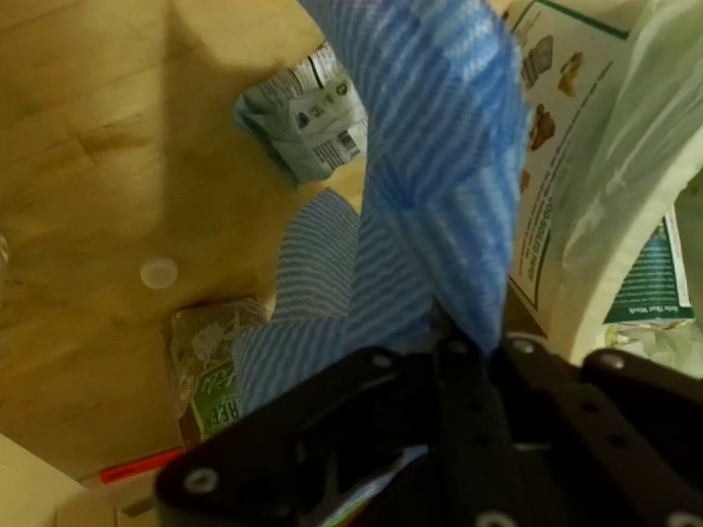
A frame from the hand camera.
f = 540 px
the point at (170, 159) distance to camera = 38.7 centimeters
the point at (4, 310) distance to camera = 41.2 centimeters
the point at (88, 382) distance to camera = 48.9 centimeters
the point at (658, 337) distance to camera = 40.3 centimeters
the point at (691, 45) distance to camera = 25.3 centimeters
